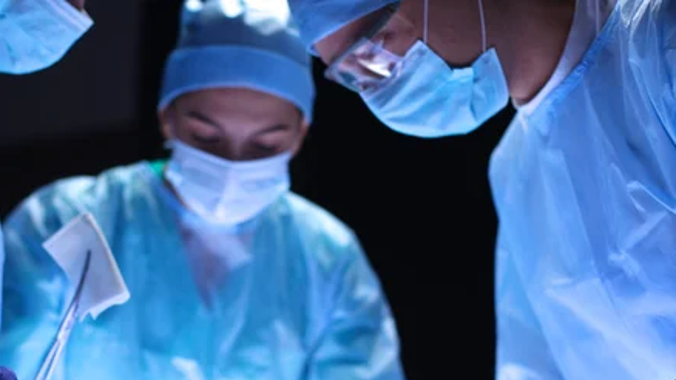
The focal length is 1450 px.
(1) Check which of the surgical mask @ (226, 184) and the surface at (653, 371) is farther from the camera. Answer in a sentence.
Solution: Between the surface at (653, 371) and the surgical mask @ (226, 184), the one that lies farther from the camera is the surgical mask @ (226, 184).
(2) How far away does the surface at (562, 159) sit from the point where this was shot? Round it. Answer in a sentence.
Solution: Along the camera's viewing axis, the surface at (562, 159) is 4 feet out.
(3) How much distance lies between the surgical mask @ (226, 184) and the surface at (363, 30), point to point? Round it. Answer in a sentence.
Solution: Measured point to point, the surgical mask @ (226, 184) and the surface at (363, 30) are 1 foot apart.
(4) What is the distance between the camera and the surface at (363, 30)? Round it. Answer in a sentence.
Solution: Measured from the camera, the surface at (363, 30) is 4 feet away.
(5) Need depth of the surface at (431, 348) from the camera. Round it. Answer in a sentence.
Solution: The distance between the lens and the surface at (431, 348) is 6 feet.
